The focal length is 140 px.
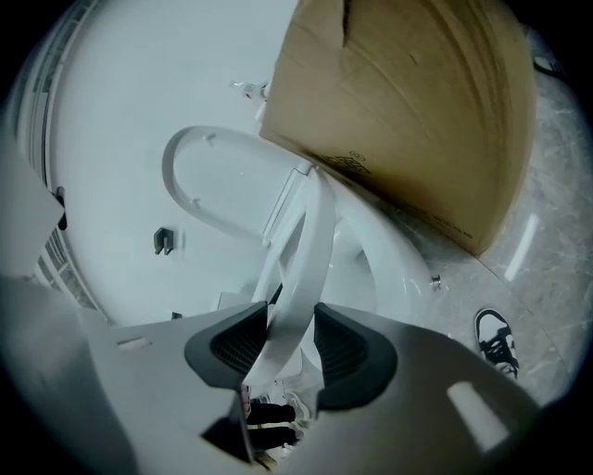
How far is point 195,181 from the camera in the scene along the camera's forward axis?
1.565 ft

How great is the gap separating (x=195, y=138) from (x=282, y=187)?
0.38 meters

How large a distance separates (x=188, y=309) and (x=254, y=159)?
5.710 ft

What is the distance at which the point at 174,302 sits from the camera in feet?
3.84

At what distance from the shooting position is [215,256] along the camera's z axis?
3.149 ft

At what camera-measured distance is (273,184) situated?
0.49 m

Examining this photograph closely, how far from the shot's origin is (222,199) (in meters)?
0.52

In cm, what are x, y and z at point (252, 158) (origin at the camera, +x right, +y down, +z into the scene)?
(-14.6, -27.0, 43.9)

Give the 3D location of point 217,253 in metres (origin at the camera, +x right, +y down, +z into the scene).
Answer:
(-0.571, 0.130, 0.952)

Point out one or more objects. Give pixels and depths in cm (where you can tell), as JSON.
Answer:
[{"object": "lid", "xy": [213, 186], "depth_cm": 49.1}, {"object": "seat ring", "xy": [310, 250]}]

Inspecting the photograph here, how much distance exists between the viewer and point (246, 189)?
1.648 feet

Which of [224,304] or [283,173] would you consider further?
[224,304]

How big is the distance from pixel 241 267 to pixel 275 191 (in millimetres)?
782

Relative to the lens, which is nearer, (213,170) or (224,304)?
(213,170)

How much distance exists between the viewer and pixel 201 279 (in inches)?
41.61

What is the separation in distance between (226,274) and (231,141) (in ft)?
3.25

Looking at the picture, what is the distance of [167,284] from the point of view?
1.01m

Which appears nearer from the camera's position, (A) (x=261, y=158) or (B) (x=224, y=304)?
(A) (x=261, y=158)
